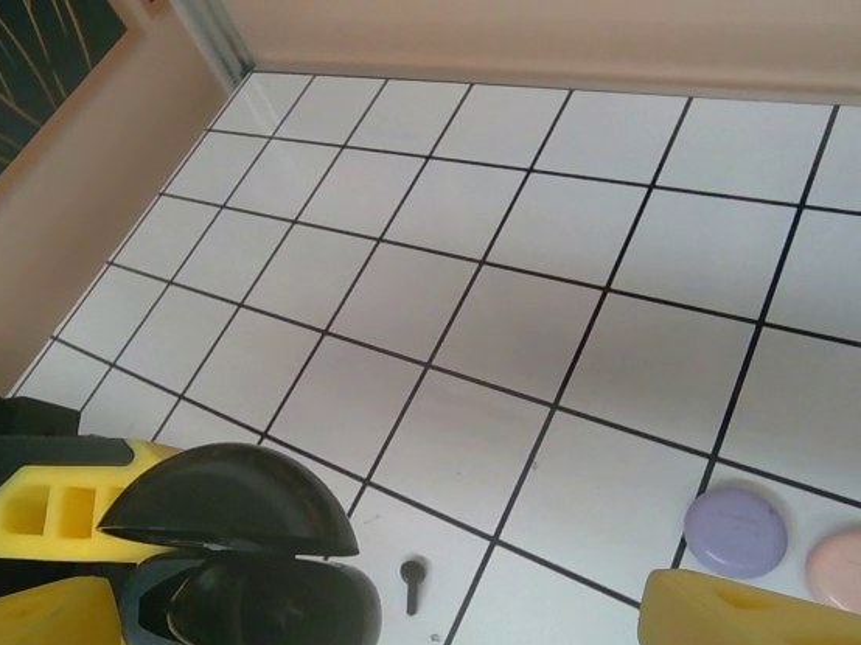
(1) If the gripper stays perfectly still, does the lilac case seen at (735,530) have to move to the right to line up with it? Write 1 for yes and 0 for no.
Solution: 0
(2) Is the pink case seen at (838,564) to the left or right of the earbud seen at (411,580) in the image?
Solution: right
